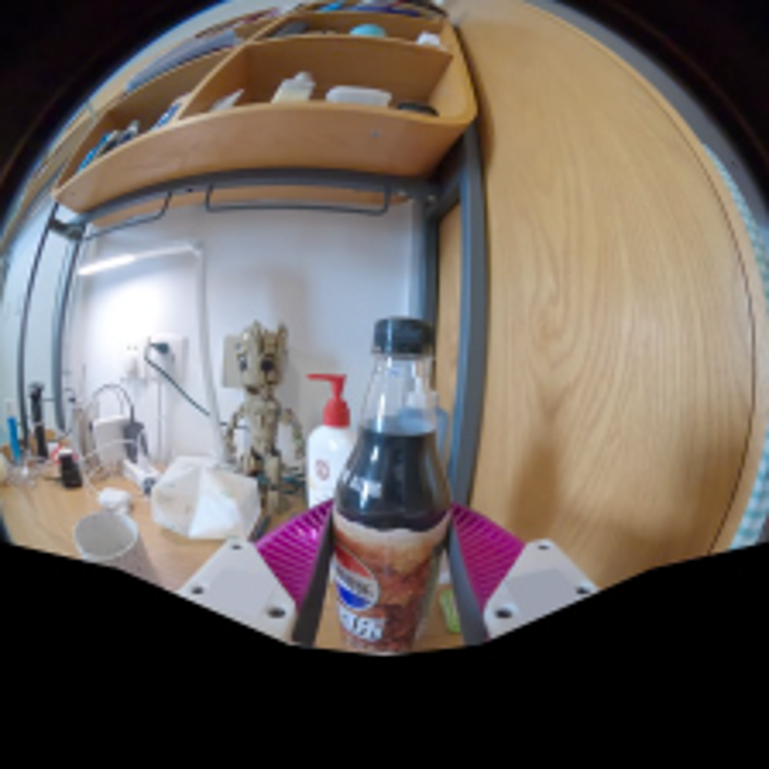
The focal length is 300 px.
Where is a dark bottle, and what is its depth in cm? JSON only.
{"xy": [393, 499], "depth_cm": 9.9}
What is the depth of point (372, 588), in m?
0.103
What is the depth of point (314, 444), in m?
0.312
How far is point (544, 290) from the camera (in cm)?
25.8
